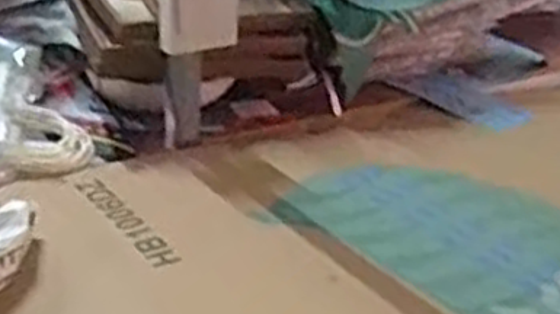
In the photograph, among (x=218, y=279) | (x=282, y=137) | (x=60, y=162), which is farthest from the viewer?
(x=282, y=137)

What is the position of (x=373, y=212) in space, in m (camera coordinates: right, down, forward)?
(0.102, 0.061, 1.079)

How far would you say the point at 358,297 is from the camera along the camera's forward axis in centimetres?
85.2

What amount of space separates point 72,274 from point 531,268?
0.452 m

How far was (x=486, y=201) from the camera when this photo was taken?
1110mm

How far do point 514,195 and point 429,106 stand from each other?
27.4 centimetres

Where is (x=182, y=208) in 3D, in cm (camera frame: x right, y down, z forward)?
(-10.5, 5.5, 106.5)

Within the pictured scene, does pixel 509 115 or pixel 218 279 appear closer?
pixel 218 279

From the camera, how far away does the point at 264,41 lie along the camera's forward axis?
1.271m

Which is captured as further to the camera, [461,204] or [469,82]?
[469,82]

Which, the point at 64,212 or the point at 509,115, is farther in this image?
the point at 509,115

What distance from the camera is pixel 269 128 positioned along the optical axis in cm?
132.0

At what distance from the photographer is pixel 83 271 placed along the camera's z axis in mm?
921

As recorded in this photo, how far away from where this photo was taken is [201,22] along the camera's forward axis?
1153mm

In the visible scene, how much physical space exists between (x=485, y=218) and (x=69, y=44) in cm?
56.1

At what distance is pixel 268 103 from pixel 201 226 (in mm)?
361

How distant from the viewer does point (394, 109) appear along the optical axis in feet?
4.458

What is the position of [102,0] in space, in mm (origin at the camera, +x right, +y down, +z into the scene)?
(-225, -198, 1247)

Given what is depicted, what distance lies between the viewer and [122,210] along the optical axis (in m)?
1.044

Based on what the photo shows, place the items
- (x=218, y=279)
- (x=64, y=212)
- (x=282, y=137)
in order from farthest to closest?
(x=282, y=137), (x=64, y=212), (x=218, y=279)

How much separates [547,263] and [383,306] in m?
0.249

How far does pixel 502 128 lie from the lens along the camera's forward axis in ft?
4.360

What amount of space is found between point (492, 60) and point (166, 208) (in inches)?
29.74
